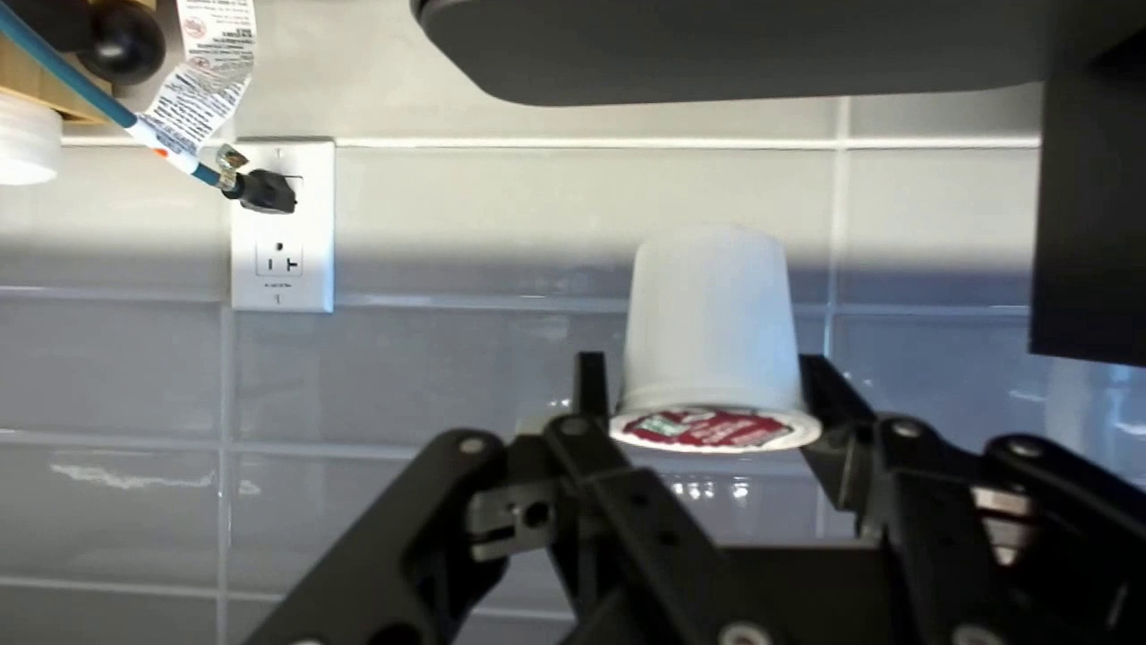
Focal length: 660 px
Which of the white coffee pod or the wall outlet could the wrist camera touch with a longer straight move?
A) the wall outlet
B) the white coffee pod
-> A
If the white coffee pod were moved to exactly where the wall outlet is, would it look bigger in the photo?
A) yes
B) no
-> B
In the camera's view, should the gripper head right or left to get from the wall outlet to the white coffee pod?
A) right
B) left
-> A
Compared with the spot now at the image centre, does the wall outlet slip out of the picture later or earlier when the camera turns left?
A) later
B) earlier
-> A
